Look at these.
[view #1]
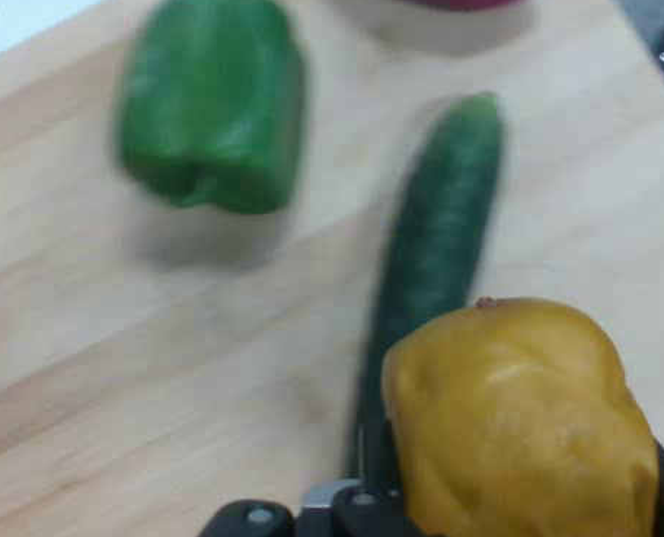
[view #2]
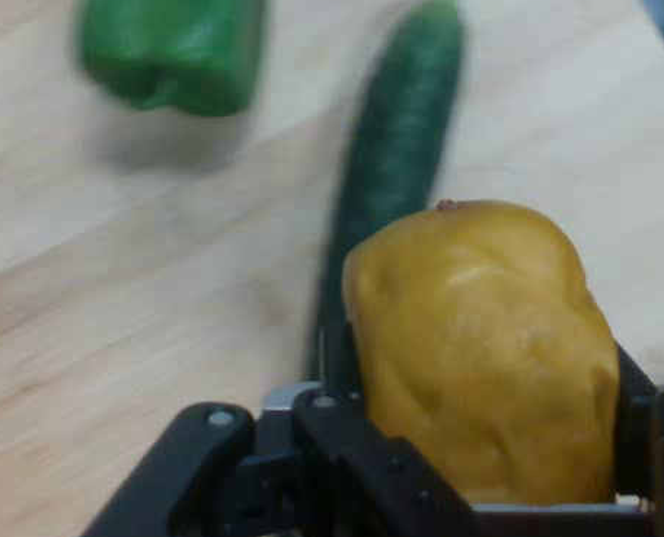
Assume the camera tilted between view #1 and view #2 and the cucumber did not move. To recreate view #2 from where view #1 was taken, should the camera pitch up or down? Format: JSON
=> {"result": "down"}
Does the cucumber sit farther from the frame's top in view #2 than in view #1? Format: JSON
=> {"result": "no"}
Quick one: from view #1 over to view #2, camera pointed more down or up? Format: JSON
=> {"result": "down"}
